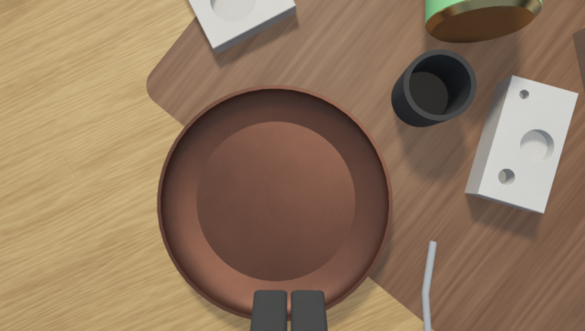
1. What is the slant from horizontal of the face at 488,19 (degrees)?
90
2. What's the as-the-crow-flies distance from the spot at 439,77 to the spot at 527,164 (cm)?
8.3
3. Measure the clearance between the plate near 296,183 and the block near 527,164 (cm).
5.6
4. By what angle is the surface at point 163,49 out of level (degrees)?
1
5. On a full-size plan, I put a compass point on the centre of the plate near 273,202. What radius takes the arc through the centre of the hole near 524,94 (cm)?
18.4
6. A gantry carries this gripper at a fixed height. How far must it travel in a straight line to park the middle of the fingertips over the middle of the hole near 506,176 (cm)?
14.3
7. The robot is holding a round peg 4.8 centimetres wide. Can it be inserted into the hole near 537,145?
No
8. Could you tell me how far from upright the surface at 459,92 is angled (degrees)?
1
